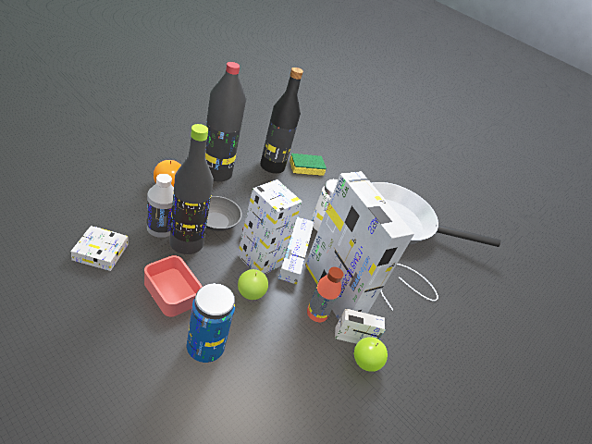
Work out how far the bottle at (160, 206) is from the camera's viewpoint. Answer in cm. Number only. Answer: 92.9
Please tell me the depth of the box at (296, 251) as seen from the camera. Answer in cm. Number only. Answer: 101.3
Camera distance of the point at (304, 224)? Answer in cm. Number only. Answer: 109.0
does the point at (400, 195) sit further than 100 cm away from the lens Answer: Yes.
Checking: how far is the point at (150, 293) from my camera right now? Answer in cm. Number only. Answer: 87.4
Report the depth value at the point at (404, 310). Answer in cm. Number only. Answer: 101.0
